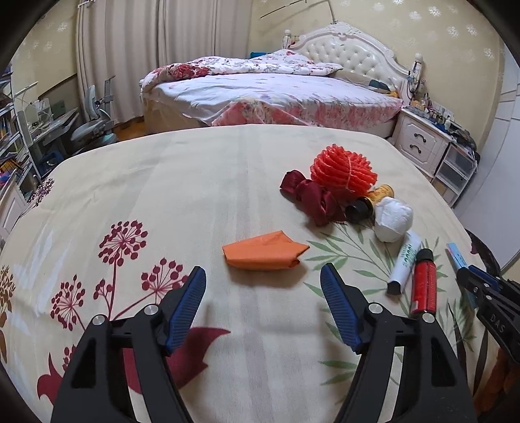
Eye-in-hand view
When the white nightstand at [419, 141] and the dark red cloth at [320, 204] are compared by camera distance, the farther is the white nightstand.
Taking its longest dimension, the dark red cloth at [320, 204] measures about 6.9 centimetres.
